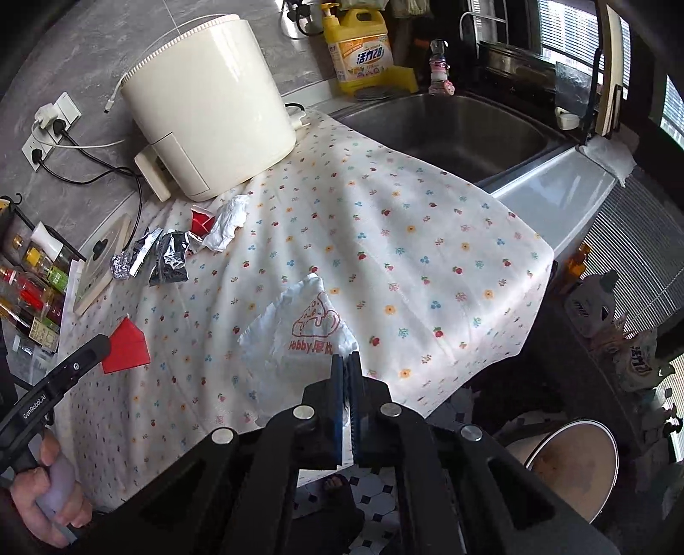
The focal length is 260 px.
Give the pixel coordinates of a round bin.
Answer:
[569, 465]

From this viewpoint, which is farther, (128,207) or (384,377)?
(128,207)

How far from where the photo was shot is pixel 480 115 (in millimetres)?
387

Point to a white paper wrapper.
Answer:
(299, 337)

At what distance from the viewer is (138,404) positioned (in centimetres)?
20.1

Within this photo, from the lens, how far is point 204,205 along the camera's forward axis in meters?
0.353

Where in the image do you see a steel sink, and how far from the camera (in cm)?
[449, 128], 45.8 cm

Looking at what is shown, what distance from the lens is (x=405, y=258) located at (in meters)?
0.213

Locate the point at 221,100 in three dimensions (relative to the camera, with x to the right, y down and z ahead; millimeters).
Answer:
(-150, -241, 236)

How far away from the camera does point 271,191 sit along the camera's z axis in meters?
0.322

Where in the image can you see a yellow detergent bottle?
[359,47]

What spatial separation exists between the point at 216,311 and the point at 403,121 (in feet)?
1.684

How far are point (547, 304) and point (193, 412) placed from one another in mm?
936

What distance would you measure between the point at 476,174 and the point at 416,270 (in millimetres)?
414

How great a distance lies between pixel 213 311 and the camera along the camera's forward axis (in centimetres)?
23.7

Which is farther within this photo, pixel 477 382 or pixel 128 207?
pixel 477 382

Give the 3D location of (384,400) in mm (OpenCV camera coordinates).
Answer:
(15, 38, 86)

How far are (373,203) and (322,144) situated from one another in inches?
6.27

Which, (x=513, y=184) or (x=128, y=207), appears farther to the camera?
(x=128, y=207)

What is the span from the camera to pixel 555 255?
192 millimetres

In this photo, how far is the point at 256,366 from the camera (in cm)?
15.6
